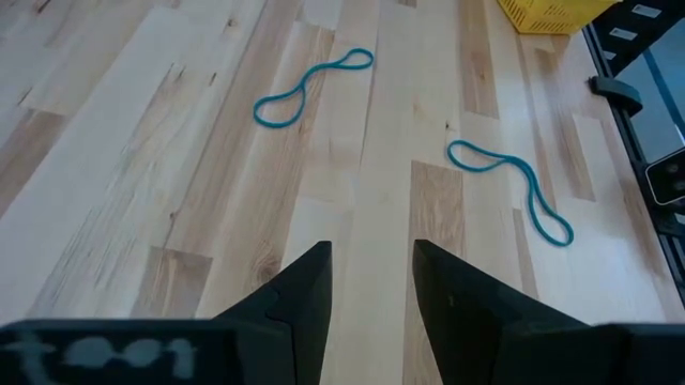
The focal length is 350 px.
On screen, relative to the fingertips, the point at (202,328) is lower.
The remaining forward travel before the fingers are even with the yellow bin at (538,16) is 13.9in.
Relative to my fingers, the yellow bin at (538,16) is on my right.
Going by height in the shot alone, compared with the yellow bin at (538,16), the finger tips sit lower.
